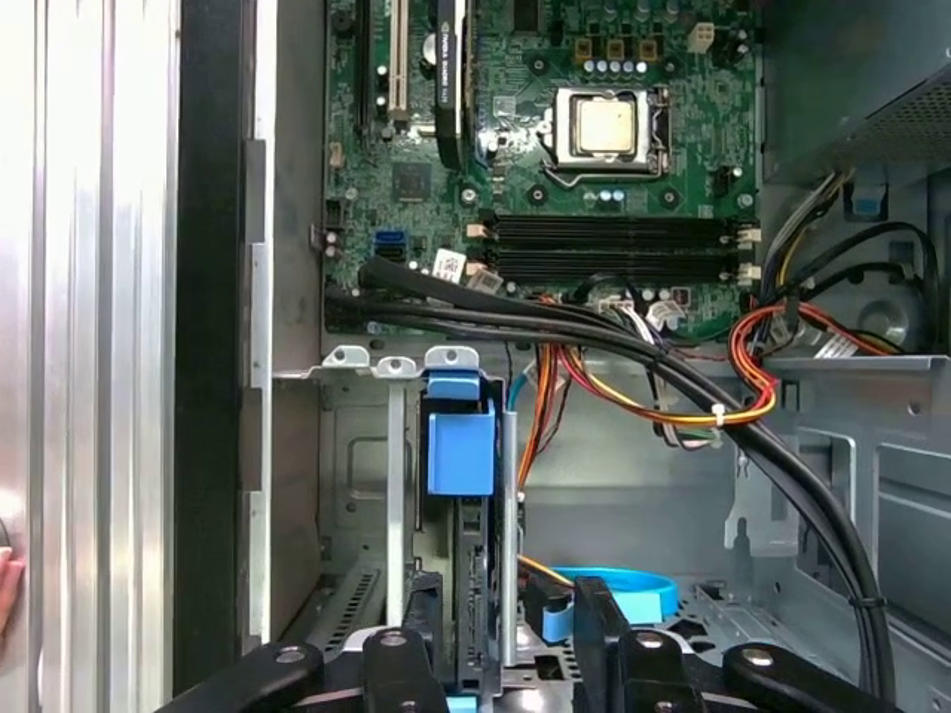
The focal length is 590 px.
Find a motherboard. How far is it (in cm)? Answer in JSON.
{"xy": [526, 147], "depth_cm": 33.5}
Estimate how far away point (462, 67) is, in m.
0.266
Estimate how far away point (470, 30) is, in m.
0.265
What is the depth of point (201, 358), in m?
0.174
